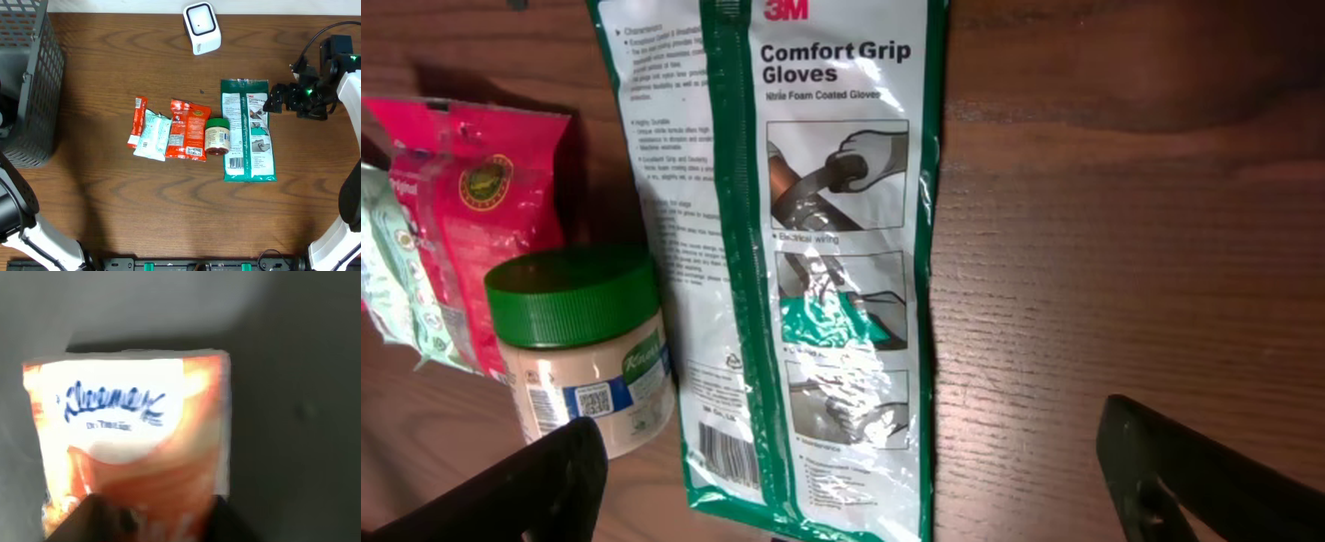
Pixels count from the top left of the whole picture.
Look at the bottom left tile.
The picture puts the Kleenex pack seen at (131, 419) at a depth of 8 cm.
